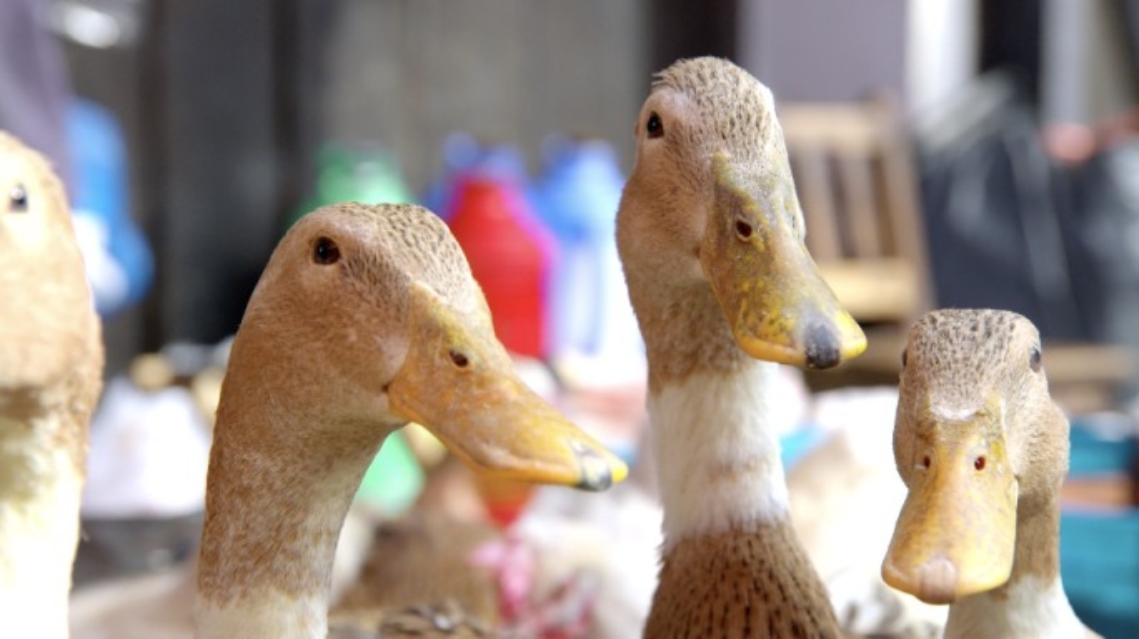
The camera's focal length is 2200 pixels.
How far is the red plastic container at (x=507, y=260) from the wooden chair at (x=896, y=248)? Measure in centimetres.

The distance separating the red plastic container at (x=507, y=260) and the wooden chair at (x=896, y=248) is roughly 75 cm.

What's the distance from my viewpoint to the red plastic container at (x=507, y=260)? Measure in centimetres.

The camera's distance to the red plastic container at (x=507, y=260) comes out to 269 cm.

Say the depth of the spot at (x=280, y=22). Measure in centimetres.

The z-distance from the camera to the spot at (x=280, y=22) is 296 cm.

Quick check: how far is the spot at (x=840, y=511) from the spot at (x=280, y=22)? Measure in centimetres.

The 3D distance between the spot at (x=840, y=511) and the spot at (x=280, y=22) comes to 171 cm.

Guess how far the wooden chair at (x=896, y=248) is from the lens. Measure in centimetres.

The image puts the wooden chair at (x=896, y=248) at a depth of 320 cm.

